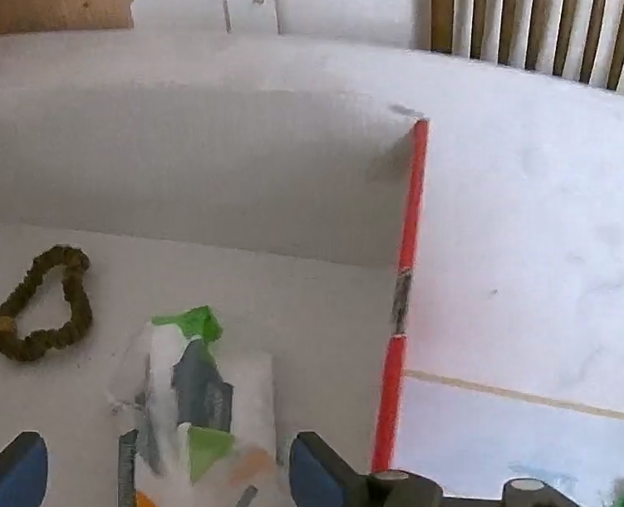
How far is point <498, 119> from me, looking through this camera?
A. 453 mm B. 811 mm
A.
What distance is point <133, 257> from the camera at?
A. 197 mm B. 360 mm C. 1203 mm D. 658 mm
B.
I want to know how far point <516, 17> is from the camera.
A. 1870 mm B. 3528 mm C. 992 mm
C.
